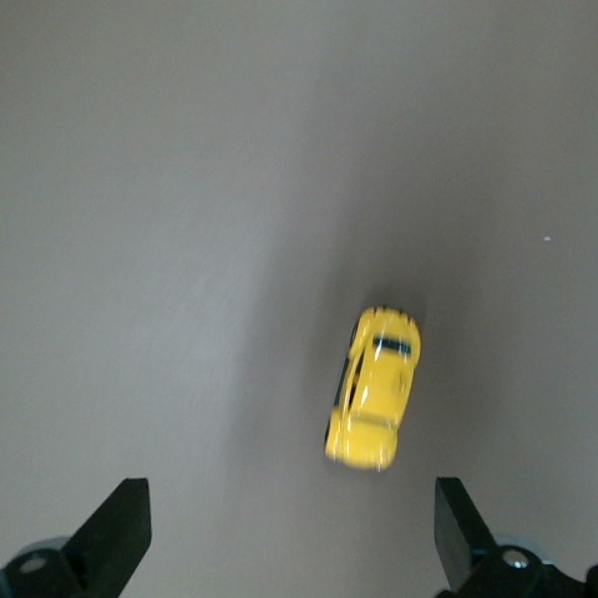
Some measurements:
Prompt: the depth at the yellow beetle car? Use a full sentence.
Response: Looking through the camera, the yellow beetle car is about 0.287 m away.

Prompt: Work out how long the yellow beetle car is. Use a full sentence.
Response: Lengthwise, the yellow beetle car comes in at around 0.100 m.

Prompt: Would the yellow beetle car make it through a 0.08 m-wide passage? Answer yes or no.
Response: yes

